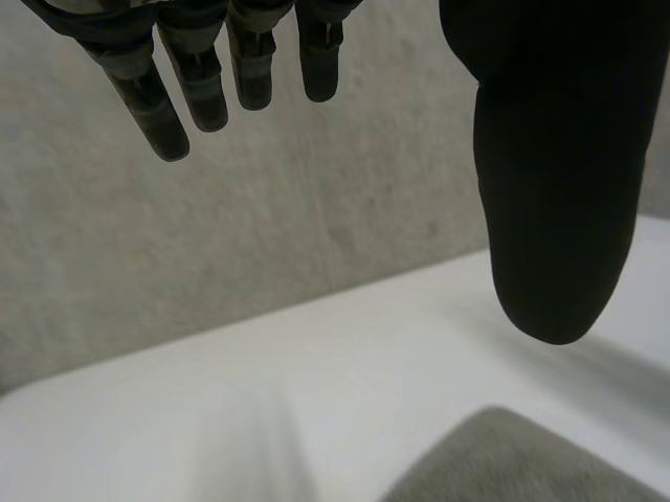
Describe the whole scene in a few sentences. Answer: Dark robot fingers reach down from the top of the view, with a large black thumb-like part on the right. Below them is a smooth white surface with soft shadows and part of a grey, rough-textured item at the bottom edge. A plain, mottled grey surface fills the background.
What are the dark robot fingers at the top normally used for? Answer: They are normally used for gripping and handling objects.
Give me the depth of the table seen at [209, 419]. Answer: It's about 18.9 in away.
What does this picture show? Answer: It shows a dark robot hand above a white surface, with a grey textured item at the bottom and a grey backdrop behind.
